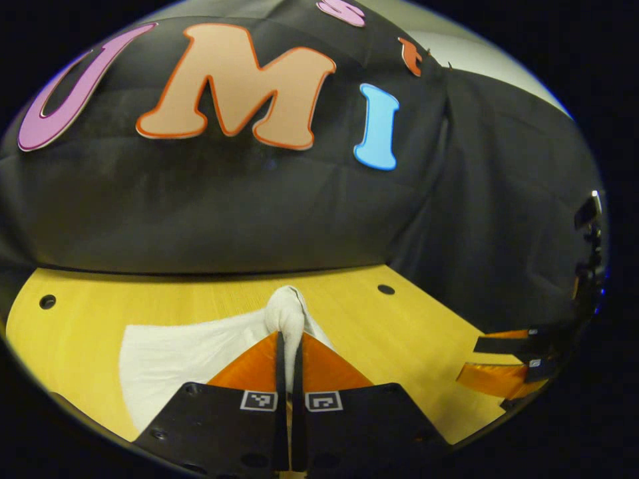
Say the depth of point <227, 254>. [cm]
Its depth is about 40.0cm.
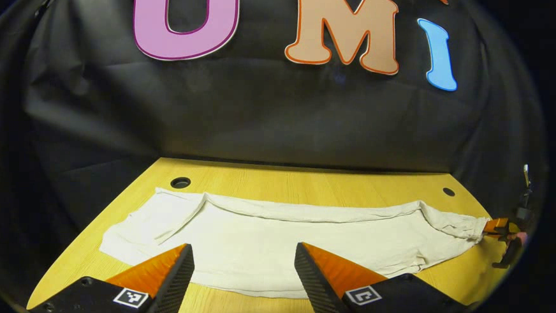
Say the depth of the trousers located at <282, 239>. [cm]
Its depth is about 34.1cm.
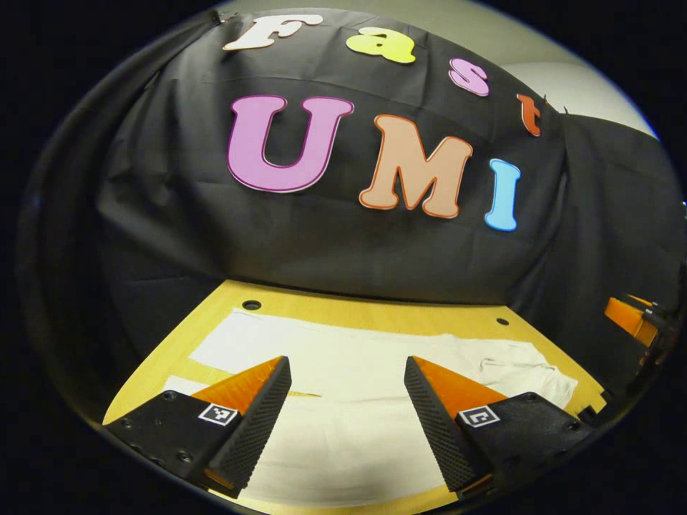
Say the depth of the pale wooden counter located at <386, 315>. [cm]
Its depth is about 60.5cm.
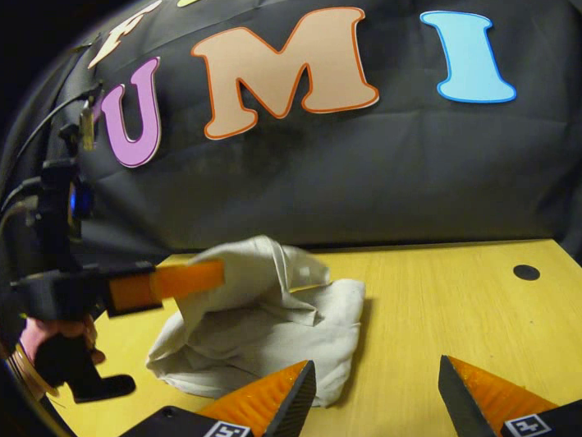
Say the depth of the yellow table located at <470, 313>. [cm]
Its depth is about 31.1cm.
